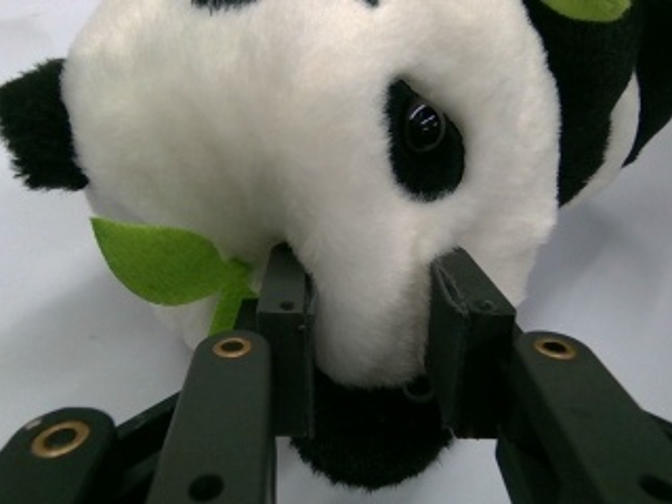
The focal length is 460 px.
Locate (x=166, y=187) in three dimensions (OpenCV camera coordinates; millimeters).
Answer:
(-42, -16, 111)

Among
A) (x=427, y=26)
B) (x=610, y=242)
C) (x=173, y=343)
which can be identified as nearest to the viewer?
(x=427, y=26)

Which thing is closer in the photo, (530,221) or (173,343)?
(530,221)

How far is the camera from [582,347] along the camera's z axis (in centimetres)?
7.0

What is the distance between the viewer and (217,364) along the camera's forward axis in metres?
0.07

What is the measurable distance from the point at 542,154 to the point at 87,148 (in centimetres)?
10.3

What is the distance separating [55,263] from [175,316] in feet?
0.19

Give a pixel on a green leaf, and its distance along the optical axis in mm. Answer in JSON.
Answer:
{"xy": [160, 261], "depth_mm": 110}

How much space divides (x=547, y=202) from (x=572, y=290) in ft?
0.40

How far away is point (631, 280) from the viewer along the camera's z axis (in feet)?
0.70

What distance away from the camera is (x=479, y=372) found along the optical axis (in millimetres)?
76

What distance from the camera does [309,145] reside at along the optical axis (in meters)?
0.10

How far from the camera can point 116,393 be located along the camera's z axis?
5.28 inches

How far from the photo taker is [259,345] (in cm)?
7.0

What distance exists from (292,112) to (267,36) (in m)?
0.02

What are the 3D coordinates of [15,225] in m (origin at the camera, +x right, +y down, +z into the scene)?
(-0.120, -0.010, 0.165)

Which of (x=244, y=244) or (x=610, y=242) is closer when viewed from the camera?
(x=244, y=244)

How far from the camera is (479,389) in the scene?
3.01 inches
